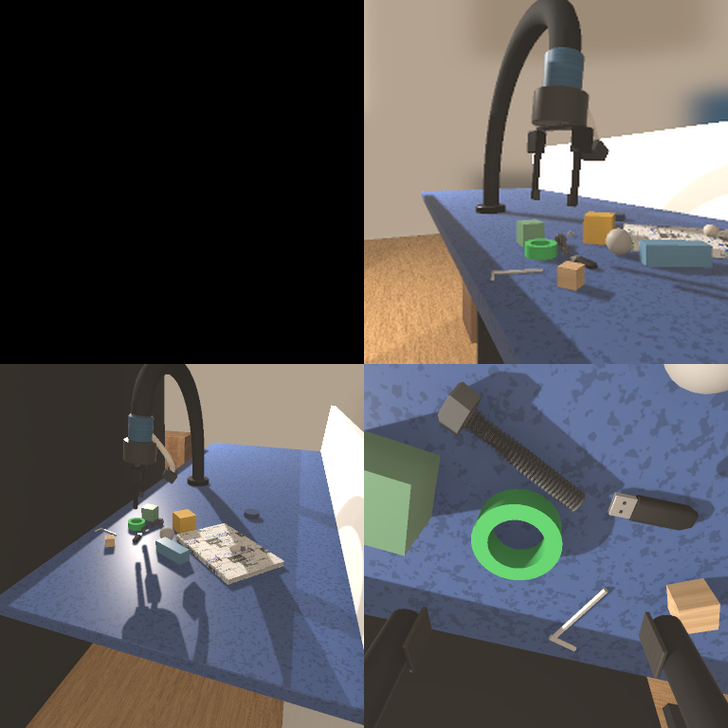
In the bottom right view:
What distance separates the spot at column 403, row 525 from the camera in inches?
5.1 inches
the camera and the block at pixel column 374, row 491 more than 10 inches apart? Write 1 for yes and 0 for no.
0
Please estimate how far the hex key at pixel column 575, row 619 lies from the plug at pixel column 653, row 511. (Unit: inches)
3.9 inches
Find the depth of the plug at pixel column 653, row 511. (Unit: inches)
6.2 inches
